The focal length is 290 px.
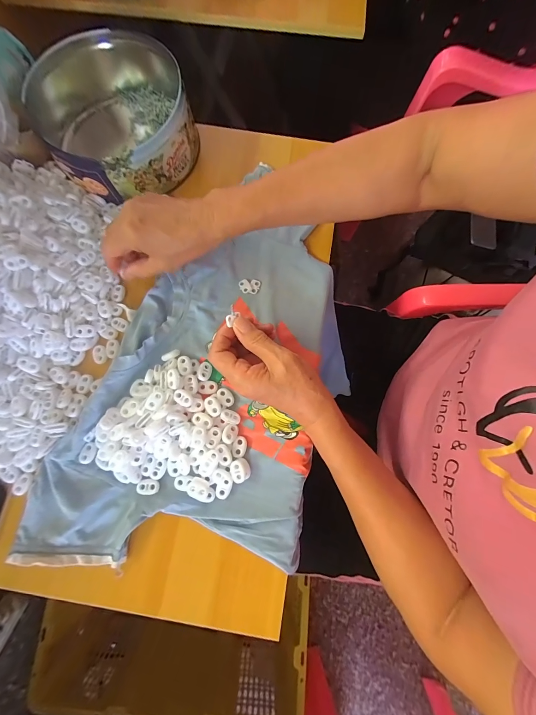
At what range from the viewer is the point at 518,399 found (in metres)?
0.19

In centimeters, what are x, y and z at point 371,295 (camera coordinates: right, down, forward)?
(32.1, -19.1, 90.5)

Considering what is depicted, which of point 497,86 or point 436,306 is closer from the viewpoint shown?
point 436,306

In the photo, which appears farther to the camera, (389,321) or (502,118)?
(389,321)

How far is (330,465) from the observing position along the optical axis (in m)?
0.29

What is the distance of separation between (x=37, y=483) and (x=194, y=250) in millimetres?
295

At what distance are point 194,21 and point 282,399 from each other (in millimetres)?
640

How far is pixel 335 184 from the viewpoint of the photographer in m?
0.29

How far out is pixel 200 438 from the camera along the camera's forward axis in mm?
306

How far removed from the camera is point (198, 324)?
13.84 inches

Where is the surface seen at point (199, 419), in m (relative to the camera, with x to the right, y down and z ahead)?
(-0.075, 0.067, 0.317)

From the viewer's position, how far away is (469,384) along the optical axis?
0.757ft

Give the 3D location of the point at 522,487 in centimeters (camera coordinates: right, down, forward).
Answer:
(15.4, 7.9, 17.7)

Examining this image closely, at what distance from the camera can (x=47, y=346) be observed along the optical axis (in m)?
0.32

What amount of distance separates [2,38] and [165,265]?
37.6cm

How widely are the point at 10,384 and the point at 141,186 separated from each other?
10.82 inches

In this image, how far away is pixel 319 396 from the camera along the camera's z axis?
278 mm

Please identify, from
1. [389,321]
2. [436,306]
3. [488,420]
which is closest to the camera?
[488,420]

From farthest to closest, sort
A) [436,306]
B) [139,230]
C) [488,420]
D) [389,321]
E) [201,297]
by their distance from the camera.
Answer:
[389,321] > [436,306] > [201,297] > [139,230] > [488,420]

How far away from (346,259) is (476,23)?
488 mm

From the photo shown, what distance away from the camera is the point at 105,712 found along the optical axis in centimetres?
49.5

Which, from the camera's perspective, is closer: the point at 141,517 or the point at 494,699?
the point at 494,699

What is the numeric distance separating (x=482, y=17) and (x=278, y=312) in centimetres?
64.9
